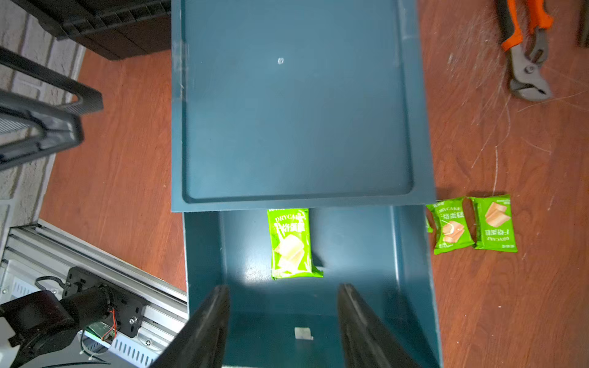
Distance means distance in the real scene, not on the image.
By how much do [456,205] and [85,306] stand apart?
643 mm

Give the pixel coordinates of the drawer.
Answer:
[203, 255]

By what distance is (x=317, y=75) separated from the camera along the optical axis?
14.9 cm

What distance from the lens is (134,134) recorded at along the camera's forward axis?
1.435 ft

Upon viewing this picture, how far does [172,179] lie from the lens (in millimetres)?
164

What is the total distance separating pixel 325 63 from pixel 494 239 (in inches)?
13.87

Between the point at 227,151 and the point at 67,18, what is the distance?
1.244ft

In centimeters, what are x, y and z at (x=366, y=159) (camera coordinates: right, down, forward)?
(5.4, -1.4, 13.9)

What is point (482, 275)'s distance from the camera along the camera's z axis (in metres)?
0.313

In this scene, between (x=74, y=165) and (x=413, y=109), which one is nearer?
(x=413, y=109)

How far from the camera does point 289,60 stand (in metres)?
0.153

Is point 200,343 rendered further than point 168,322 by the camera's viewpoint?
No

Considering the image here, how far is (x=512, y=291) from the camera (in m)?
0.305

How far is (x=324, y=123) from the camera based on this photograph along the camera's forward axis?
0.147 m

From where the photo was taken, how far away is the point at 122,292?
1.350ft

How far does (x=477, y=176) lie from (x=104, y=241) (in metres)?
0.707

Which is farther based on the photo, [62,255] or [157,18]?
[62,255]

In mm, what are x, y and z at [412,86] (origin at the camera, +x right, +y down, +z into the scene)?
(82, -58, 135)
